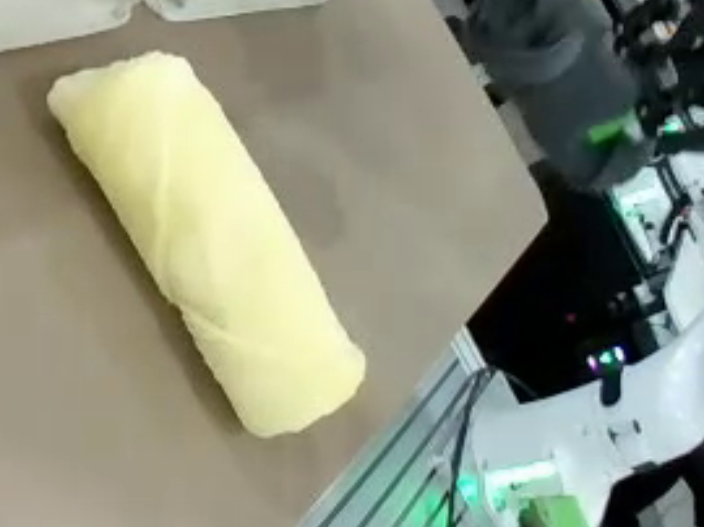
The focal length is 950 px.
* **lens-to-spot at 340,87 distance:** 32 inches.
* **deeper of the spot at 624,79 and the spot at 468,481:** The spot at 468,481.
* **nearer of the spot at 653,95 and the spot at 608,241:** The spot at 653,95.
